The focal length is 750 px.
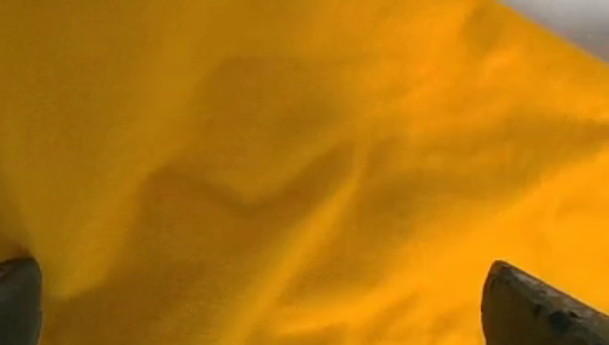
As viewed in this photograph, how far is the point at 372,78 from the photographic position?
0.16m

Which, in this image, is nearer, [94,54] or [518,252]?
[94,54]

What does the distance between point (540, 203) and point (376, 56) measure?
0.07m

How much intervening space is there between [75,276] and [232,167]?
39 mm

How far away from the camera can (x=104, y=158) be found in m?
0.14

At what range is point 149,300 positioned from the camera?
158 mm

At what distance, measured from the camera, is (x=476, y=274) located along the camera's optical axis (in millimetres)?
197

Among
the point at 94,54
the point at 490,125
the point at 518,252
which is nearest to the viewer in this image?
the point at 94,54

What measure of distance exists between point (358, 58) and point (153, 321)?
0.07 metres

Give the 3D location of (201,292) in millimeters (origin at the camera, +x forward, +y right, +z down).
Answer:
(161, -23, 26)

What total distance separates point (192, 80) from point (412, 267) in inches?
2.97

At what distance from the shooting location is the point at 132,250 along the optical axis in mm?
154

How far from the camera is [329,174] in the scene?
0.543 ft

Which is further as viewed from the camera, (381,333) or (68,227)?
(381,333)

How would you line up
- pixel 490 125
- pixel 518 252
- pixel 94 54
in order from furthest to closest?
pixel 518 252
pixel 490 125
pixel 94 54

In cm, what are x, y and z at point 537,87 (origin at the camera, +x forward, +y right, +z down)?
(18.2, 5.6, -2.0)

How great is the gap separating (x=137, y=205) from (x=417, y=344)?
3.54 inches

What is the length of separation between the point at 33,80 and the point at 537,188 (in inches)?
4.98

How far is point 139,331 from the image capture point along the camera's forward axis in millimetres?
159

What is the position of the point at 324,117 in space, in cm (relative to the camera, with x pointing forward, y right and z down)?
(15.9, 0.4, -1.2)

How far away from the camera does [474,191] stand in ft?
0.61

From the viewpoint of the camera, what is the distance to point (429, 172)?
17.9cm
